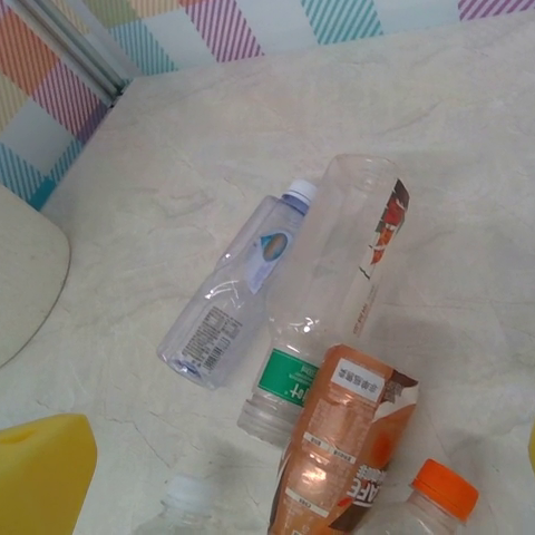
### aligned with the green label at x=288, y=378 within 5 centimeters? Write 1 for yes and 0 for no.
0

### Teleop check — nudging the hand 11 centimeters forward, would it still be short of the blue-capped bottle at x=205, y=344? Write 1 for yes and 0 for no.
1

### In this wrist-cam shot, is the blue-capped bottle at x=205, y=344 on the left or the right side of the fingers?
left

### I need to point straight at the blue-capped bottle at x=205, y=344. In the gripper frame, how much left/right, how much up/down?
7.2 centimeters to the left, then 11.4 centimeters down

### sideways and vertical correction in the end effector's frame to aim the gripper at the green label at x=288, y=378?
1.2 centimeters to the left, then 11.1 centimeters down

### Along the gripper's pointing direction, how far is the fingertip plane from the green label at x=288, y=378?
15.0 centimeters

